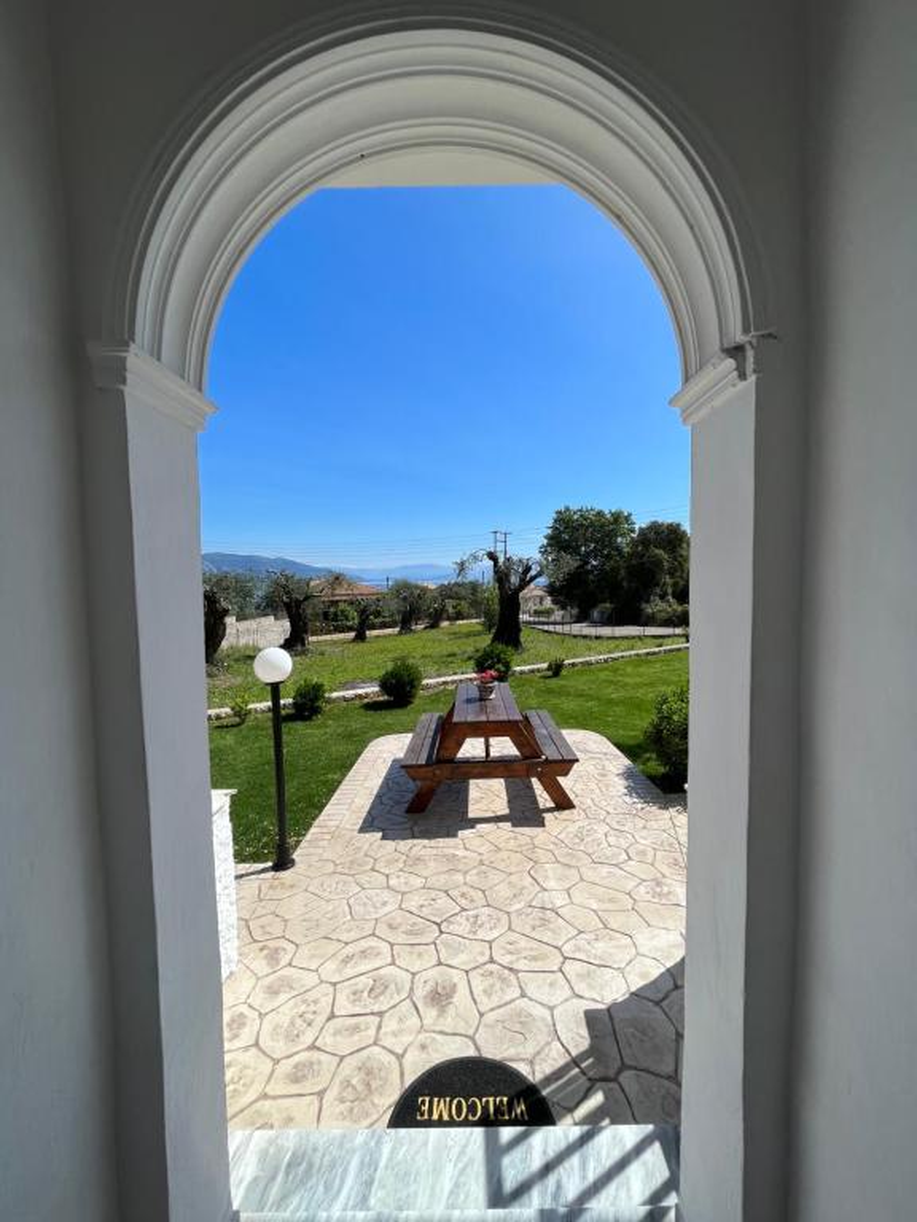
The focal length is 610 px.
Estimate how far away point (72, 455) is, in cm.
166.1
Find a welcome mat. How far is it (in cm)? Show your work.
Position in the image: (472, 1097)
Endpoints: (398, 1100), (543, 1095)
Span in the image = sqrt((543 - 398)**2 + (1100 - 1095)**2) = 145 px
Actual span ~ 57.9 cm
Depth = focal length * actual span / span in the image = 610 * 57.9 / 145 = 243.6 cm
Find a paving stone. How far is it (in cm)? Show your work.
Position in the image: (279, 1113)
Endpoints: (231, 1120), (317, 1108)
Span in the image = sqrt((317 - 231)**2 + (1120 - 1108)**2) = 87 px
Actual span ~ 34.2 cm
Depth = focal length * actual span / span in the image = 610 * 34.2 / 87 = 239.8 cm
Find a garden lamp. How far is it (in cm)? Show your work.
Position in the image: (274, 677)
Endpoints: (273, 646), (284, 869)
Span in the image = sqrt((284 - 273)**2 + (869 - 646)**2) = 223 px
Actual span ~ 145.6 cm
Depth = focal length * actual span / span in the image = 610 * 145.6 / 223 = 398.3 cm
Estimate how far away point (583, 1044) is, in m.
2.648
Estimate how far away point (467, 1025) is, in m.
2.746
